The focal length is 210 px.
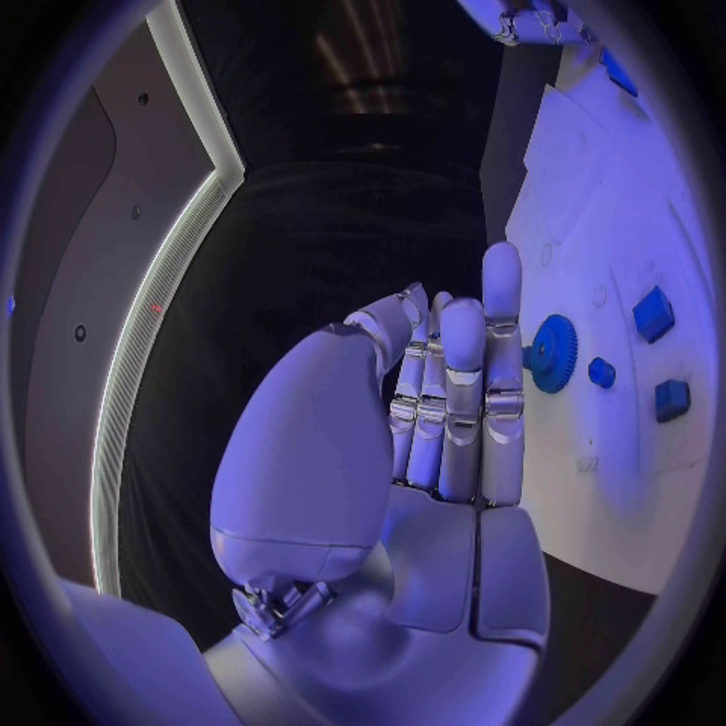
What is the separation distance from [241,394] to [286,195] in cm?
89.6

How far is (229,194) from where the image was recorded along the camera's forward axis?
1165 mm

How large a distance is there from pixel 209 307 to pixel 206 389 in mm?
349

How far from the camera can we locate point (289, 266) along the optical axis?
2.569ft

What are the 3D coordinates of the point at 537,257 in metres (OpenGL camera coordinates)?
(0.215, 0.106, -0.187)

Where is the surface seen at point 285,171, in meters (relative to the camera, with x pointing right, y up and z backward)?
(-0.525, 1.011, -1.057)

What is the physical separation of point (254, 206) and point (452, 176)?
112.6cm

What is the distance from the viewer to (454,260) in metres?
0.653

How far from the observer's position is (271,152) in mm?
1084

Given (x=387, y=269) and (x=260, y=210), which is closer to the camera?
(x=387, y=269)

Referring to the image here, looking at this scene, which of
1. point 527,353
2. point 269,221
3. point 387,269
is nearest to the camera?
point 527,353

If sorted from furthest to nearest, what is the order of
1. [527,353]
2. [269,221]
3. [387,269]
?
[269,221] → [387,269] → [527,353]

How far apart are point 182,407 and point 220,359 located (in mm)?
290

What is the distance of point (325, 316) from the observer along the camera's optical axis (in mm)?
682

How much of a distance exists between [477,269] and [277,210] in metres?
1.001

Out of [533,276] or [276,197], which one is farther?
[276,197]

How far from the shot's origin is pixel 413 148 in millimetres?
829

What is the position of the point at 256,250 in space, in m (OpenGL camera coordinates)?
(-0.536, 0.449, -0.867)

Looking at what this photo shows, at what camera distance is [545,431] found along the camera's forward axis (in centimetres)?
14.8

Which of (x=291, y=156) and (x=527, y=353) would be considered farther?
(x=291, y=156)

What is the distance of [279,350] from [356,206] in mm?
602

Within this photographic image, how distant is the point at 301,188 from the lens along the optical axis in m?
0.948

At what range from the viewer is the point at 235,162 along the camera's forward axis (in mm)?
1144
